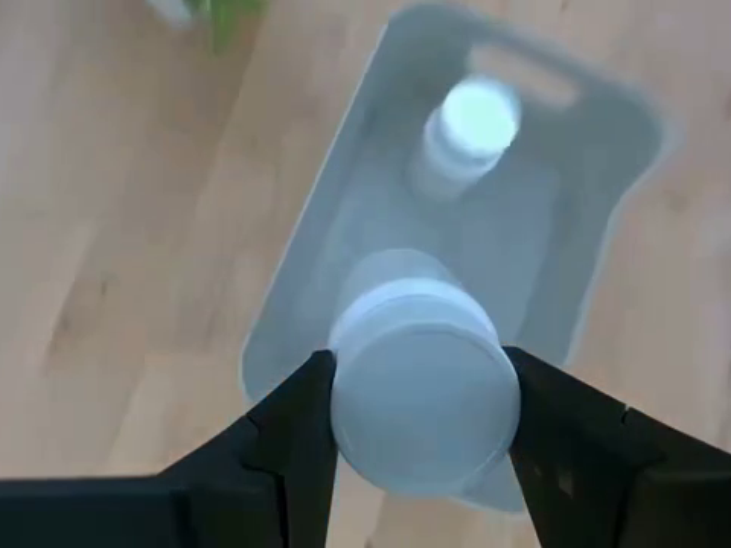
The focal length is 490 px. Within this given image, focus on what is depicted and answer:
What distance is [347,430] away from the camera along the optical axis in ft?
0.304

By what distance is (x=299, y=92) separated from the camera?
0.285 metres

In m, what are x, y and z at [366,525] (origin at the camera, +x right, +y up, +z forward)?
(0.000, -0.130, 0.251)

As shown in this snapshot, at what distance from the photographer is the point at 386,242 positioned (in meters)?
0.275

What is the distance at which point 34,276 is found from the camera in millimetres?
252

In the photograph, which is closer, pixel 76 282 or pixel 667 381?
pixel 76 282

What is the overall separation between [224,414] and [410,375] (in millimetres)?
187

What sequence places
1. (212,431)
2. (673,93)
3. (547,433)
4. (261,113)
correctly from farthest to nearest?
(673,93) → (261,113) → (212,431) → (547,433)

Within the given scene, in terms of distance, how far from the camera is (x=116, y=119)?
270mm

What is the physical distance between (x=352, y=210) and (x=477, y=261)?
2.99 inches

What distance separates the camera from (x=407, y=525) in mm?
254

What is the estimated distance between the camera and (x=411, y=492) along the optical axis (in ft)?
0.313

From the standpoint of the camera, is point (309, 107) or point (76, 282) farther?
point (309, 107)

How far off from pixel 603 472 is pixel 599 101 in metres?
0.222

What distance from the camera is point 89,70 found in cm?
27.3

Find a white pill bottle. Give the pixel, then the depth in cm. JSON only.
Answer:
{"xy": [421, 399], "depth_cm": 9.2}

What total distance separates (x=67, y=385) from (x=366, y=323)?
0.216 metres

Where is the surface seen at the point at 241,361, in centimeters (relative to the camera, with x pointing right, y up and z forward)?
(-6.5, -4.6, 25.7)
